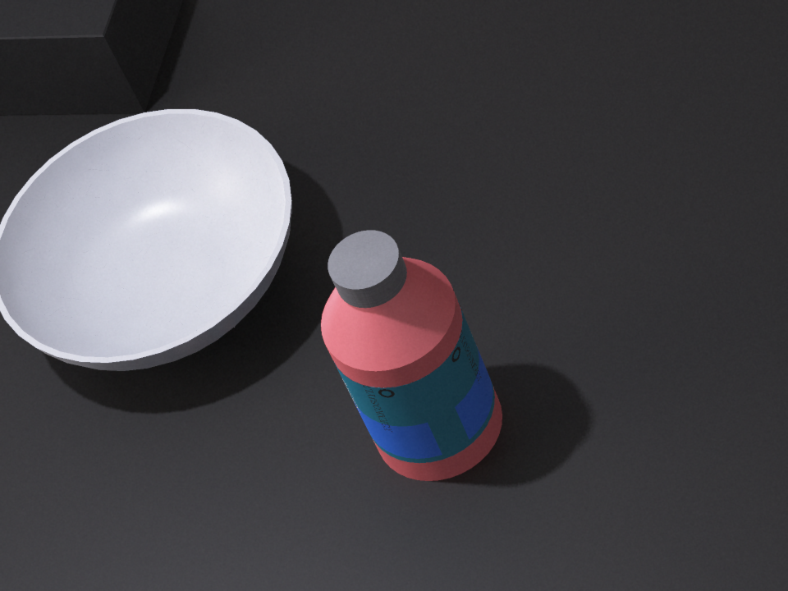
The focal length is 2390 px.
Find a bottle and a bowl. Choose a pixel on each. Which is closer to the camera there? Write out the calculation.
Bottle: pixel (409, 359), depth ≈ 98.1 cm
Bowl: pixel (144, 240), depth ≈ 117.5 cm
Depths: 98.1 < 117.5
Closer to the camera: bottle
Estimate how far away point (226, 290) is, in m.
1.141
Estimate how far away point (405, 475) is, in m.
1.054
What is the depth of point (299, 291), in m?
1.134
